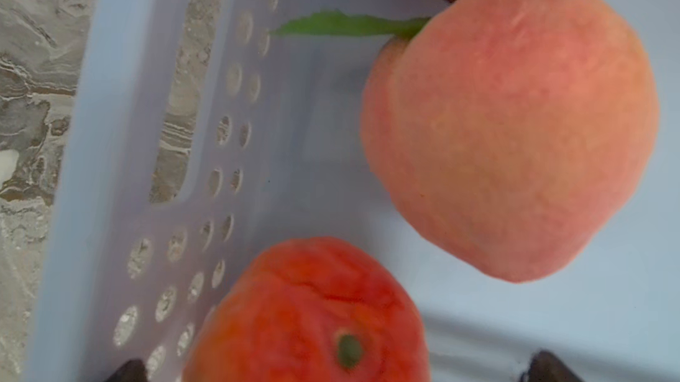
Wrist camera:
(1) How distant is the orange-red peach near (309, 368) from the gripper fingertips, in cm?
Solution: 1.0cm
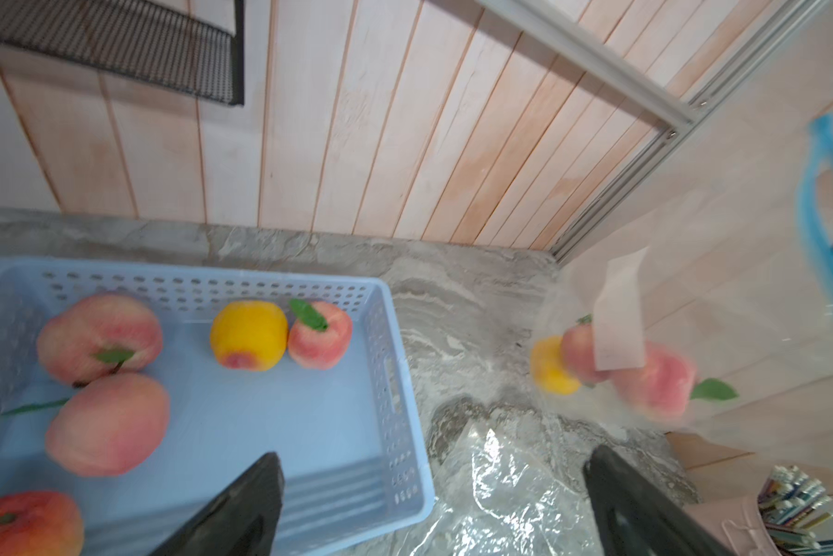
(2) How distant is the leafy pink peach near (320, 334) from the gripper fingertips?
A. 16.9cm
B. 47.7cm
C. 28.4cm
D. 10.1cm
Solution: C
